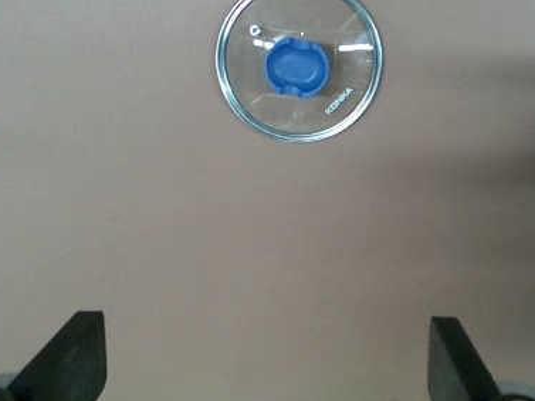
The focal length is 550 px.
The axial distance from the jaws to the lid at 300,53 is 364 mm.
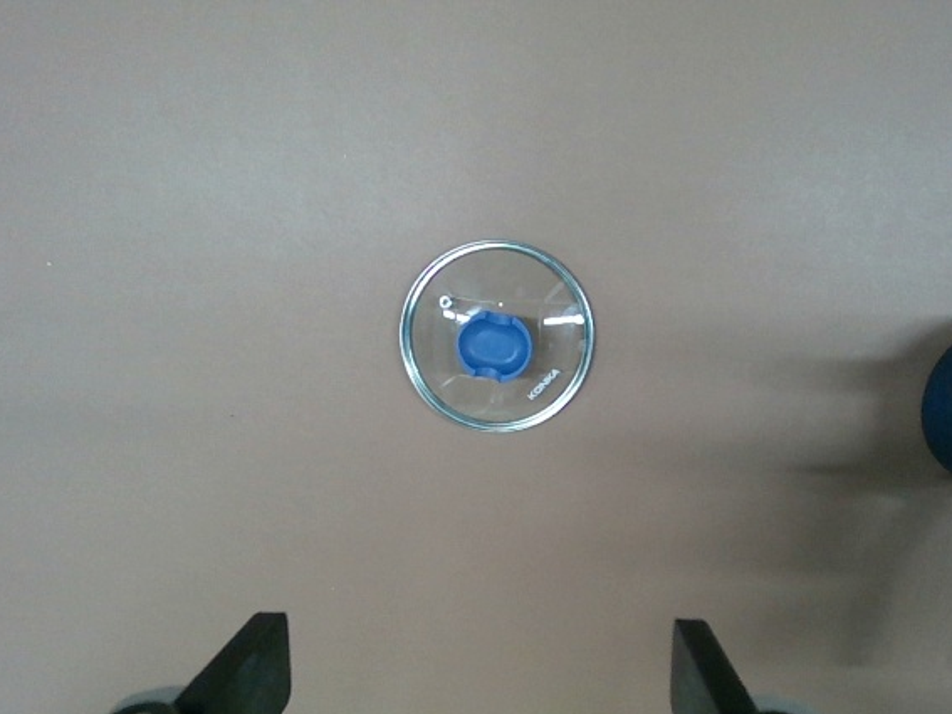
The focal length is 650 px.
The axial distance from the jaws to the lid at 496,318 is 372 mm.
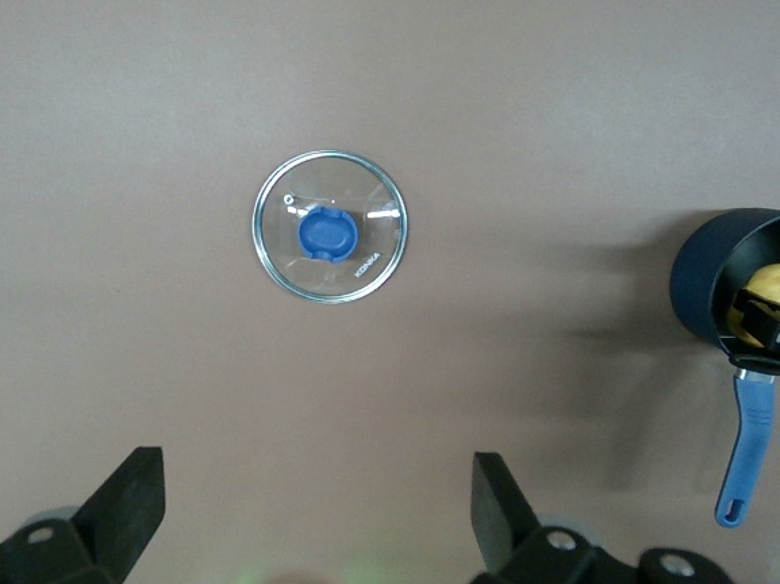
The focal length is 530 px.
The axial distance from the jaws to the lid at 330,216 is 377 mm.
